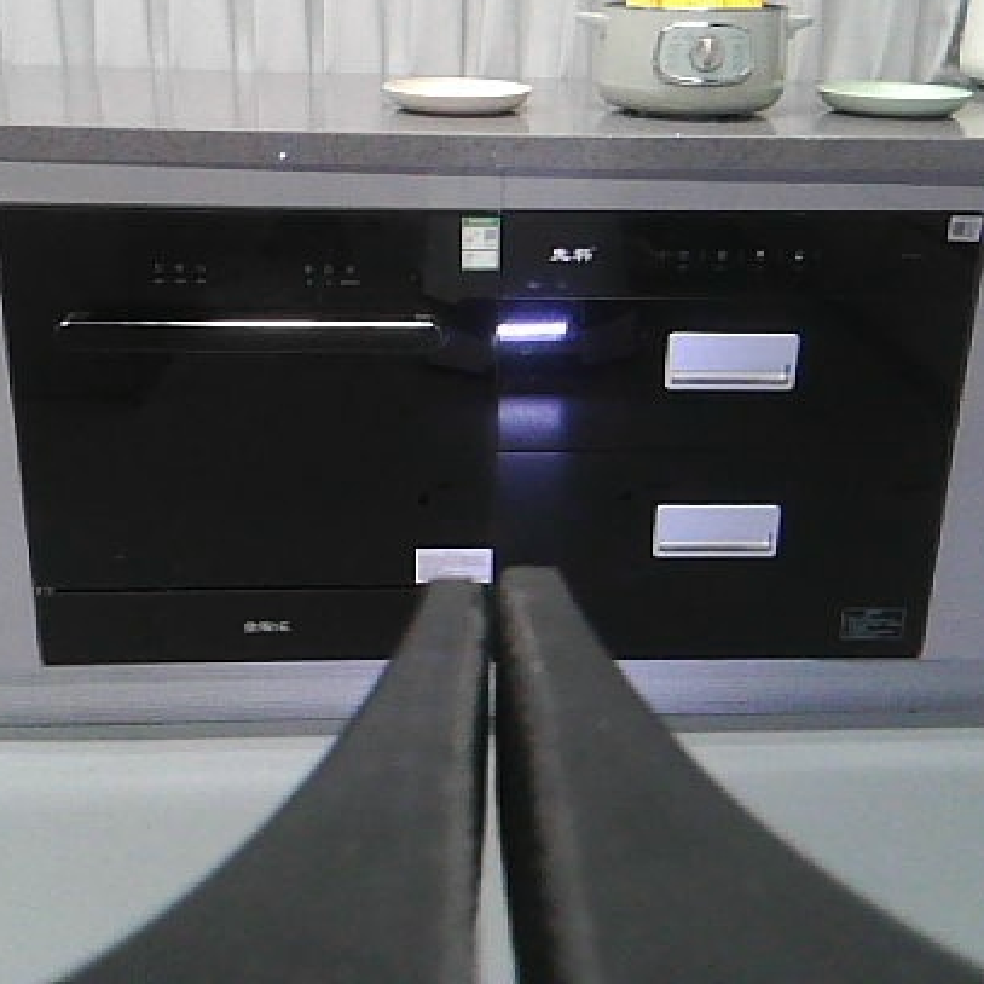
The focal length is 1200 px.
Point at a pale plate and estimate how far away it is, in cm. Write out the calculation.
Position in the image: (453, 97)
Edges: (385, 95), (525, 99)
Size in the image = sqrt((525 - 385)^2 + (99 - 95)^2) = 140 px
Actual size ≈ 17.5 cm
Distance = focal length * actual size / size in the image = 1200 * 17.5 / 140 = 150.0 cm
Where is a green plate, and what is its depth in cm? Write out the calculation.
Position in the image: (895, 102)
Edges: (823, 97), (967, 103)
Size in the image = sqrt((967 - 823)^2 + (103 - 97)^2) = 144 px
Actual size ≈ 17.8 cm
Distance = focal length * actual size / size in the image = 1200 * 17.8 / 144 = 148.3 cm
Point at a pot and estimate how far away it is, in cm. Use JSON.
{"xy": [702, 64], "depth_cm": 143.1}
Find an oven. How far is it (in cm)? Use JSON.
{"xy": [226, 429], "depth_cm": 145.6}
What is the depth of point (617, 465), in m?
1.553
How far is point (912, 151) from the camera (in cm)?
138.2
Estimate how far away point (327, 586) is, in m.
1.537
